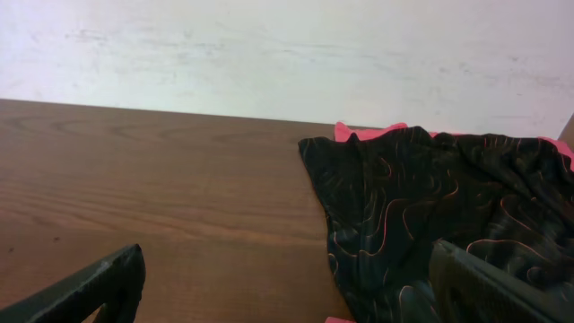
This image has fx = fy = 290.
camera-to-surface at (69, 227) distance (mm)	319
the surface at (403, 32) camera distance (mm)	511
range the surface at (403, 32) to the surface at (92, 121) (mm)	595
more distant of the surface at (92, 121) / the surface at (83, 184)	surface at (92, 121)
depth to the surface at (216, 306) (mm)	253
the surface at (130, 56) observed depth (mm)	561
